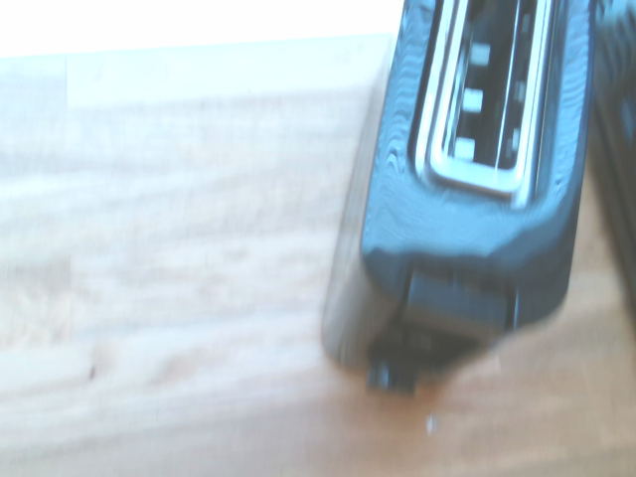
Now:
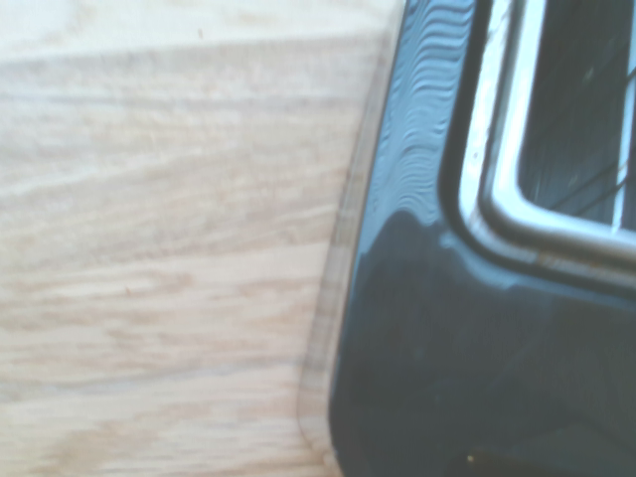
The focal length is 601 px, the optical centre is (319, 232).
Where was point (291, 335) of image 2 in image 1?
[315, 291]
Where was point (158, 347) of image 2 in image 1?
[228, 298]
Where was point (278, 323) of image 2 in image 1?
[306, 283]
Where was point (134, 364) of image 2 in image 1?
[212, 309]
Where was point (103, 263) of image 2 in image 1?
[189, 244]
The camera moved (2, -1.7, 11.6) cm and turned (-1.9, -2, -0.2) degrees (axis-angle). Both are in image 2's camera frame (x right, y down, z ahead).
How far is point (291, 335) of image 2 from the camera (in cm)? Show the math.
Same point in image 1: (315, 291)
Lens distortion: small
Without the rotation = (315, 291) rotated by (1.9, 2, 0.2) degrees = (336, 271)
Disparity in y = 271 - 335 = -64 px
Pixels from centre = 271 - 232 = 39 px
Depth = (focal length * move down - pixels from centre * move ahead) / disparity = (601 * (-1.7) - 39 * 11.6) / (-64) = (-1021.7 - 452.4) / (-64) = -1474.1 / (-64) = 23.0 cm
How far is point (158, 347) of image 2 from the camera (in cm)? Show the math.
Same point in image 1: (228, 298)
Lens distortion: small
Without the rotation = (228, 298) rotated by (1.9, 2, 0.2) degrees = (249, 277)
Disparity in x = 249 - 158 = 91 px
Pixels from centre = 249 - 319 = -70 px
Depth = (focal length * move right - pixels from centre * move ahead) / disparity = (601 * 2 - (-70) * 11.6) / 91 = (1202 - (-812)) / 91 = 2014 / 91 = 22.1 cm
